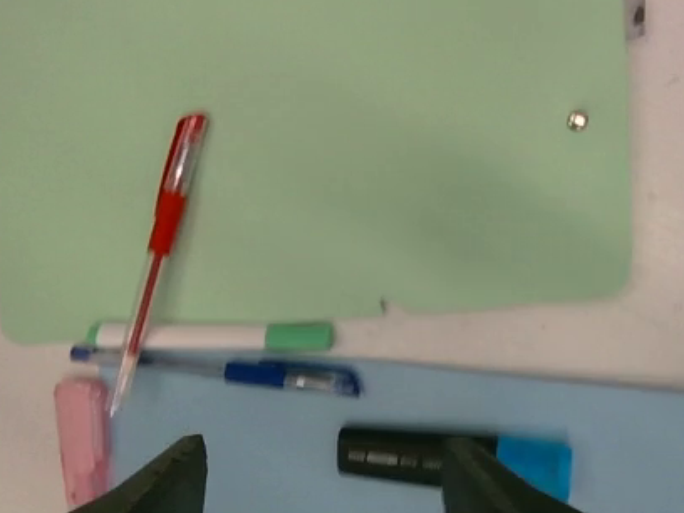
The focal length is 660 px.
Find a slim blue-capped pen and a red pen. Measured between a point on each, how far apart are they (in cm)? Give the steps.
Slim blue-capped pen: at (295, 376), depth ≈ 31.5 cm
Red pen: at (186, 141), depth ≈ 30.0 cm
Gap across the image ≈ 11.8 cm
Depth gap = 31.5 - 30.0 = 1.5 cm
Total distance = √(gap across the image² + depth gap²) = √(11.8² + 1.5²) = 11.9 cm
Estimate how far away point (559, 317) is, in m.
0.291
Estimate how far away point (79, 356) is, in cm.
33.8
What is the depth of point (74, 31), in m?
0.302
